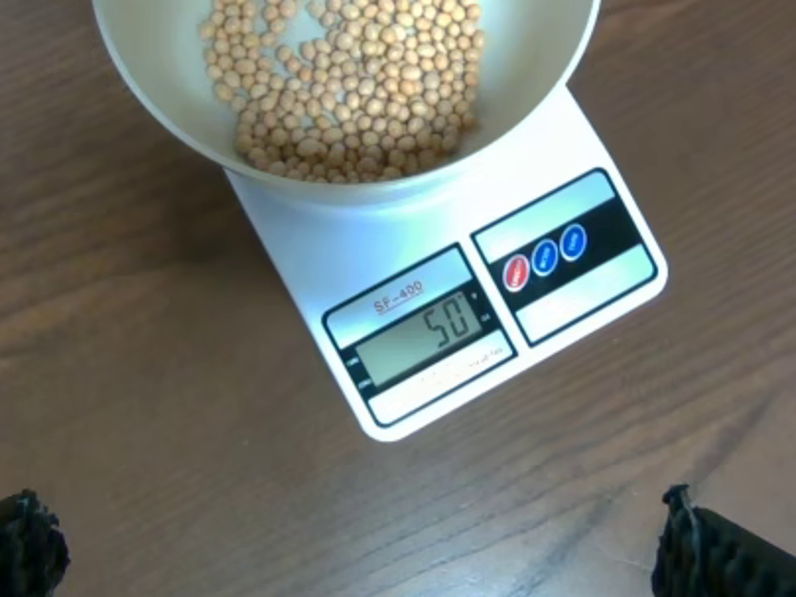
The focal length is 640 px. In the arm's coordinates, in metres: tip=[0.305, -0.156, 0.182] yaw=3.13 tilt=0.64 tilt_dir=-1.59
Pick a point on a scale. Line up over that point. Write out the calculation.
Scale: at (448, 284)
Where the gripper would land: (358, 473)
Error right in the image ≈ 0.037 m
Error up in the image ≈ 0.079 m
Image right, in the arm's axes = (cos(yaw), sin(yaw)) = (cos(3.13), sin(3.13)) = (-1.000, 0.012)
Image up, in the arm's axes = (-sin(yaw), cos(yaw)) = (-0.012, -1.000)
Move = error right × image right + error up × image up = 0.037 × (-1.000, 0.012) + 0.079 × (-0.012, -1.000) = (-0.038, -0.079) m
Goal = tip + move = (0.305, -0.156) + (-0.038, -0.079) = (0.267, -0.235) m
Distance to move = √((-0.038)² + (-0.079)²) = 0.088 m
Lined up before the move (within 0.02 m)? 0.088 ≥ 0.02, so no
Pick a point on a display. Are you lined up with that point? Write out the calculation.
Display: at (444, 326)
Where the gripper would land: (358, 473)
Error right in the image ≈ 0.035 m
Error up in the image ≈ 0.062 m
Image right, in the arm's axes = (cos(yaw), sin(yaw)) = (cos(3.13), sin(3.13)) = (-1.000, 0.012)
Image up, in the arm's axes = (-sin(yaw), cos(yaw)) = (-0.012, -1.000)
Move = error right × image right + error up × image up = 0.035 × (-1.000, 0.012) + 0.062 × (-0.012, -1.000) = (-0.036, -0.062) m
Goal = tip + move = (0.305, -0.156) + (-0.036, -0.062) = (0.269, -0.218) m
Distance to move = √((-0.036)² + (-0.062)²) = 0.072 m
Lined up (within 0.02 m)? 0.072 ≥ 0.02, so no
